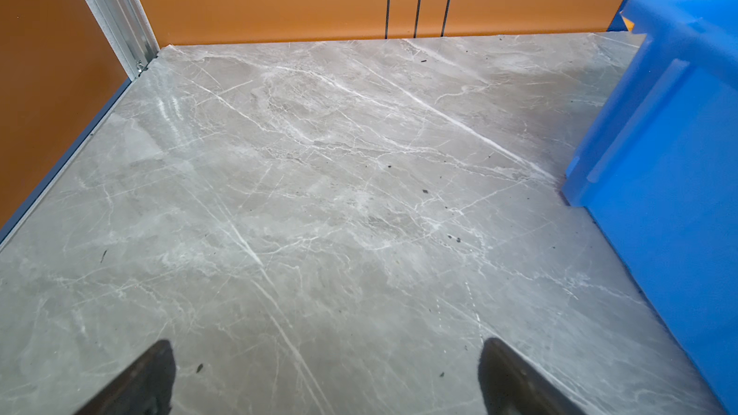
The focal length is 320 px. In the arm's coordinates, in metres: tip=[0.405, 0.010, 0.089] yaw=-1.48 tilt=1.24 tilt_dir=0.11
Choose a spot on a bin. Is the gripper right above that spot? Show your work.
Bin: at (679, 173)
Spot straight below the gripper: (337, 412)
Gap right in the picture ~ 0.161 m
Gap up in the picture ~ 0.071 m
Picture right, in the arm's axes = (cos(yaw), sin(yaw)) = (cos(-1.48), sin(-1.48)) = (0.091, -0.996)
Picture up, in the arm's axes = (-sin(yaw), cos(yaw)) = (0.996, 0.091)
Move = gap right * picture right + gap up * picture up = 0.161 * (0.091, -0.996) + 0.071 * (0.996, 0.091) = (0.085, -0.154) m
New position = tip + move = (0.405, 0.010) + (0.085, -0.154) = (0.490, -0.144) m
Distance to move = sqrt(0.085**2 + (-0.154)**2) = 0.176 m
Lined up (within 0.02 m)? 0.176 >= 0.02, so no
